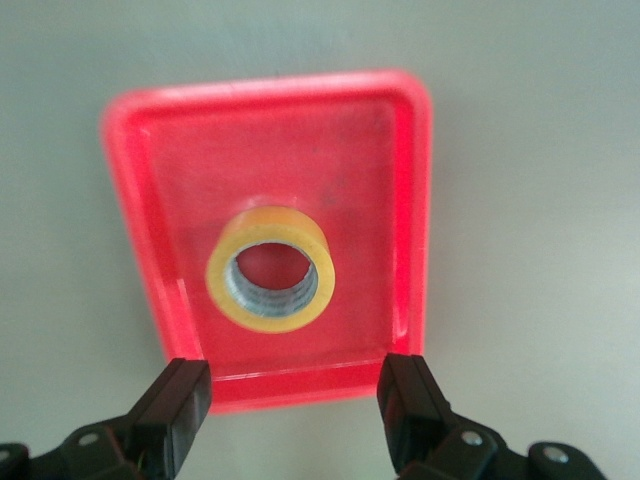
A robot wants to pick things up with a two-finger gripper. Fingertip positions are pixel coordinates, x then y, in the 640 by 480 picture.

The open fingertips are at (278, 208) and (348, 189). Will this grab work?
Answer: No

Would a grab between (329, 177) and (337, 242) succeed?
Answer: No

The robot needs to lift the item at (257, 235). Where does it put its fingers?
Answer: [[200, 260], [246, 263]]

